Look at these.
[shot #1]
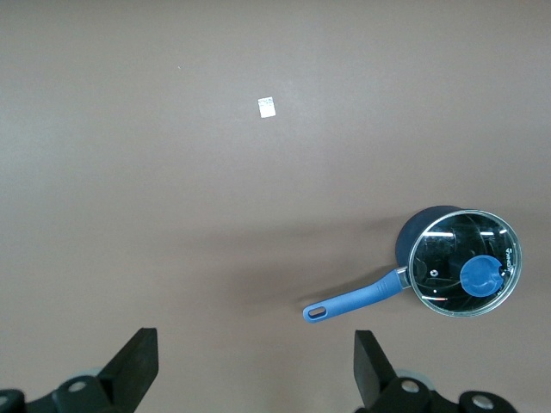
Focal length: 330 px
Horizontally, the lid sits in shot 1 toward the right.
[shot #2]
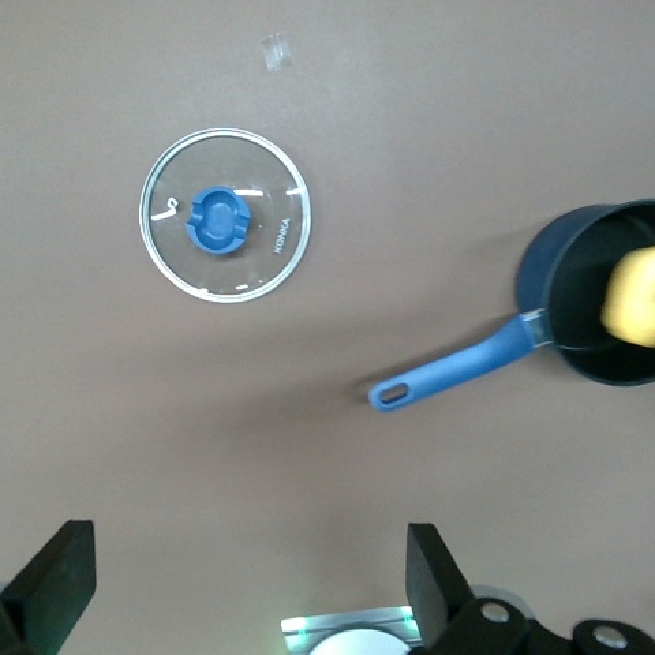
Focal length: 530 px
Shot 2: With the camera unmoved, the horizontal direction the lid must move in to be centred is right.
